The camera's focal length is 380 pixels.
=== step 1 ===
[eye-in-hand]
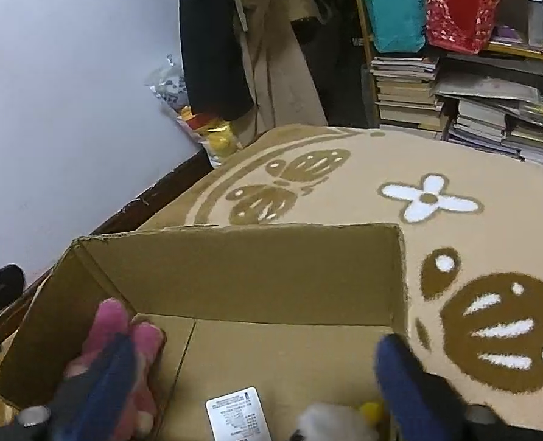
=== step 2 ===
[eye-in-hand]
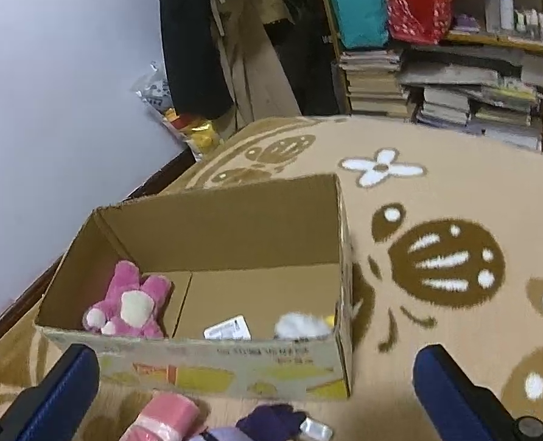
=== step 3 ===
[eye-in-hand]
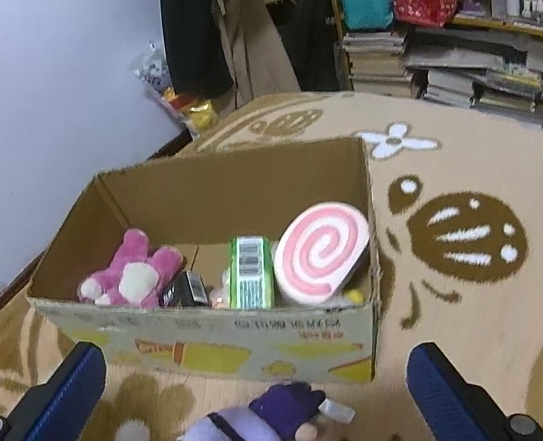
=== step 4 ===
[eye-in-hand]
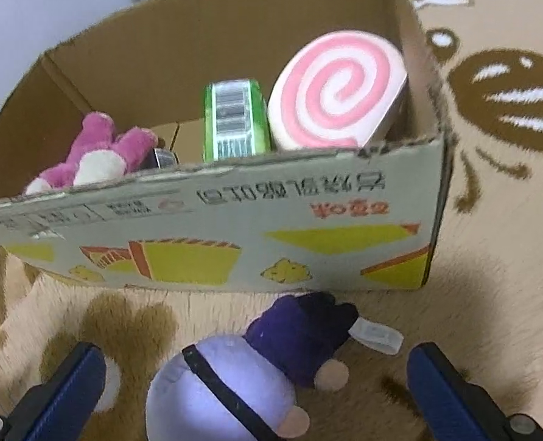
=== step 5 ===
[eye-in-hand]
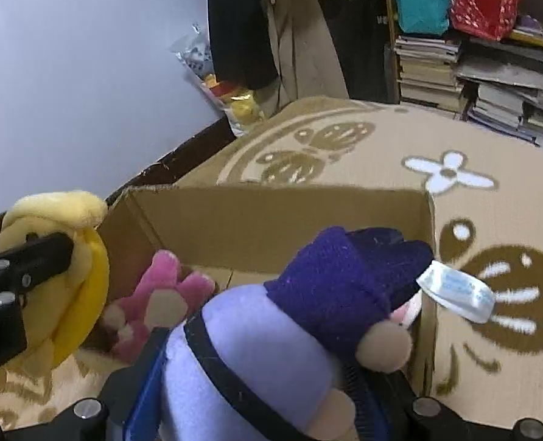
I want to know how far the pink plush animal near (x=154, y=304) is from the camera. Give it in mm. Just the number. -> 291
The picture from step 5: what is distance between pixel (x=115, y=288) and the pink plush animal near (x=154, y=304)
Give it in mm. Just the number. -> 38
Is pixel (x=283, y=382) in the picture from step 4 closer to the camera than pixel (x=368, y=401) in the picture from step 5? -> no
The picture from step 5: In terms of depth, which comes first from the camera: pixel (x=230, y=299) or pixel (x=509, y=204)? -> pixel (x=230, y=299)
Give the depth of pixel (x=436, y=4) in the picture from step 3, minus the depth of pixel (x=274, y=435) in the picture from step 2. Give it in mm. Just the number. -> 573
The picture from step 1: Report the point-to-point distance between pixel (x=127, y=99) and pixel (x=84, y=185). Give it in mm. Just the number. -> 310
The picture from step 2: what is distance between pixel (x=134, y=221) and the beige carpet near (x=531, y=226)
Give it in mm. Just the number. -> 417
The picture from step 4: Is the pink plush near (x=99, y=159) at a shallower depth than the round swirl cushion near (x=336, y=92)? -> no
